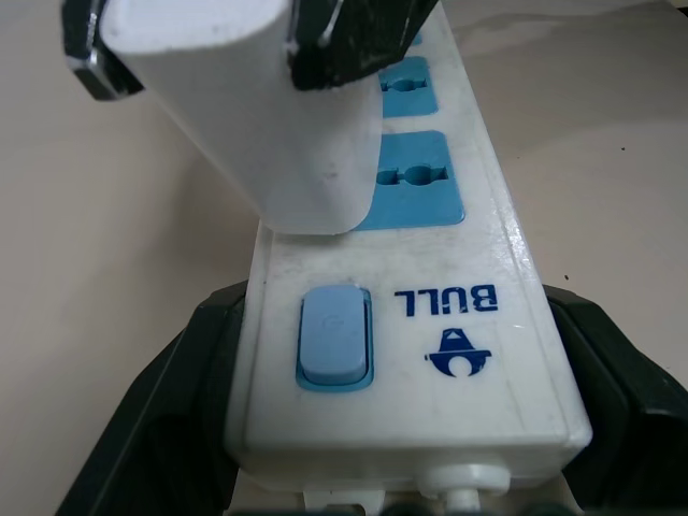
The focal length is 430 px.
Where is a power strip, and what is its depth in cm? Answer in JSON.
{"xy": [469, 405], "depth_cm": 6.1}
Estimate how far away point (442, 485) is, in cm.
6.6
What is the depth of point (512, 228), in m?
0.080
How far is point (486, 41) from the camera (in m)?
0.196
